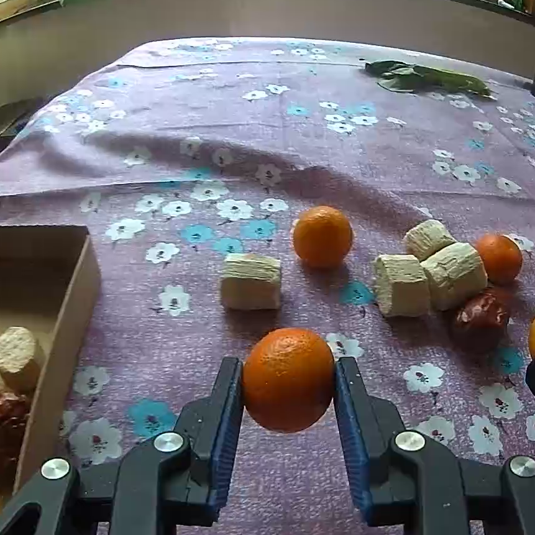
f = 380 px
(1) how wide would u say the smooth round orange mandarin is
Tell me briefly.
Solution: Something like 2.8 centimetres.
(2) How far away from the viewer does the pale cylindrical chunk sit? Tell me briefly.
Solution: 15.4 centimetres.
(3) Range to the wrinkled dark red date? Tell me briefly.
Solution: About 12.1 centimetres.
